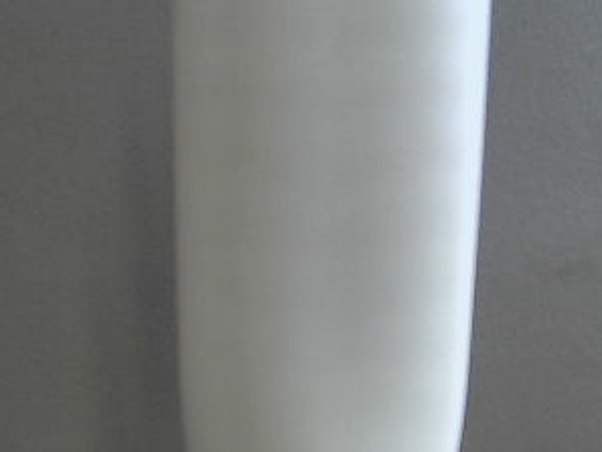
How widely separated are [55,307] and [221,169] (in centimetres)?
16.1

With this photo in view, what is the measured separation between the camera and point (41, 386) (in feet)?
0.85

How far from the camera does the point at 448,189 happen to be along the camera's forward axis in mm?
117

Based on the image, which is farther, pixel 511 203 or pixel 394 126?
pixel 511 203

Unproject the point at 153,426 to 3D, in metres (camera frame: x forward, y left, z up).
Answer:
(0.264, 0.043, -0.058)

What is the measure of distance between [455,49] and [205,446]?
57mm

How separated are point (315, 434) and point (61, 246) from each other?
16.9 cm

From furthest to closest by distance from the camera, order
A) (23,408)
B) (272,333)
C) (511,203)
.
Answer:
(511,203) → (23,408) → (272,333)

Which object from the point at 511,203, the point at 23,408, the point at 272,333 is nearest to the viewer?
the point at 272,333

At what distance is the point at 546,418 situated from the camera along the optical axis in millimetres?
280

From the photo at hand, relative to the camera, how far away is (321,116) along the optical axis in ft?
0.36

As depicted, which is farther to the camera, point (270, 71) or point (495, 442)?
point (495, 442)

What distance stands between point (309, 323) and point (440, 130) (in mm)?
28

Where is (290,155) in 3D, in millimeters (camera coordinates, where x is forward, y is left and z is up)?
(111, 1, 8)

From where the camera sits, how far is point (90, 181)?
264mm

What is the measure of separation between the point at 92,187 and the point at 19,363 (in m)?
0.05

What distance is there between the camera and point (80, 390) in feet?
0.86

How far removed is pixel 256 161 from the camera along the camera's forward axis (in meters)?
0.11

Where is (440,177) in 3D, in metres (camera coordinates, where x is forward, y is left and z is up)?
(0.116, -0.017, 0.006)

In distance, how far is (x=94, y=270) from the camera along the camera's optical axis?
0.863 ft

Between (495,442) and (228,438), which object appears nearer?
(228,438)

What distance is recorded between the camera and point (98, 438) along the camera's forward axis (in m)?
0.26
